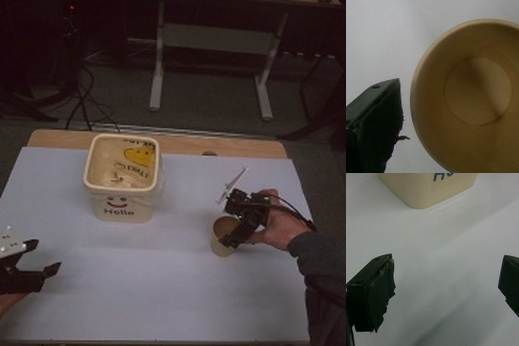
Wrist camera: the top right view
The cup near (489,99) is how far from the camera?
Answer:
Estimated at 6.9 in.
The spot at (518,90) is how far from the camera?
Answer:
Estimated at 6.3 in.
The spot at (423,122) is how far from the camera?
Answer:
Estimated at 3.7 in.
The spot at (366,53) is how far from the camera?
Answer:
Estimated at 7.6 in.
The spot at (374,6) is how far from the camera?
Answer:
Estimated at 7.5 in.
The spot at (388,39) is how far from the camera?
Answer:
Estimated at 7.5 in.
